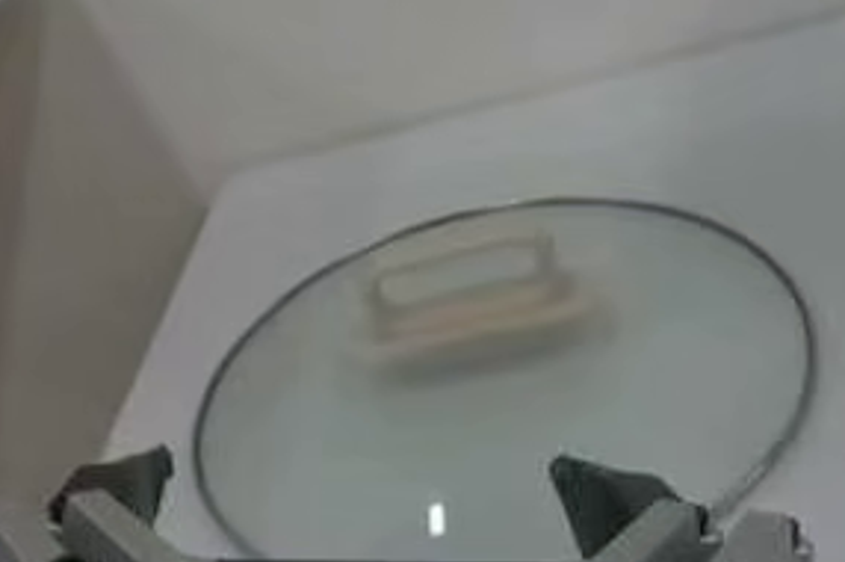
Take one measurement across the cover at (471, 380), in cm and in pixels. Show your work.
Physical size ≈ 28.4 cm
Endpoints: (211, 380), (813, 380)
Size in pixels = 813 − 211 = 602 px
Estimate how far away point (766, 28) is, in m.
0.669
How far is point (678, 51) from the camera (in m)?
0.684
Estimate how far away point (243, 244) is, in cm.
64.6
